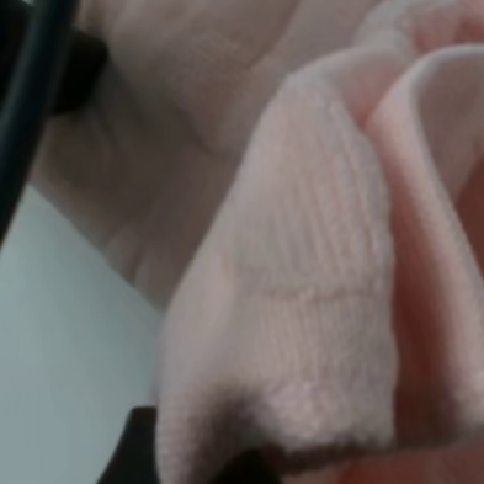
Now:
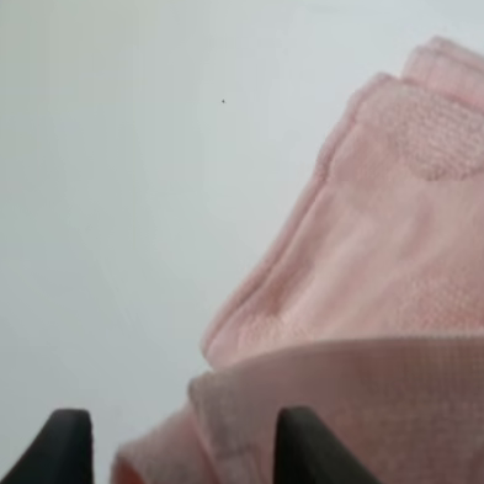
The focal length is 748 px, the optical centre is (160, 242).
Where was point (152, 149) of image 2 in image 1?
out of view
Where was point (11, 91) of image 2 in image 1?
out of view
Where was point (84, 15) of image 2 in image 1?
out of view
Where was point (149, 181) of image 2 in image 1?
out of view
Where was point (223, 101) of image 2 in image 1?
out of view
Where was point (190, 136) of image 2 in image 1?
out of view
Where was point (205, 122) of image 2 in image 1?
out of view
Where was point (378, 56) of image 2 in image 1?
out of view
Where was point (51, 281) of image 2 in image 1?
out of view
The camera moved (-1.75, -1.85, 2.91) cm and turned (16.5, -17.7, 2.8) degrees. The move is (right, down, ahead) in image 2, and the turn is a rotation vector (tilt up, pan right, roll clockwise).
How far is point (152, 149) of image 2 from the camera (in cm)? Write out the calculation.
In image 1: out of view, so can't triangulate
Depth: about 29.2 cm
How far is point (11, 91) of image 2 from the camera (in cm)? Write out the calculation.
In image 1: out of view, so can't triangulate
Depth: about 37.8 cm
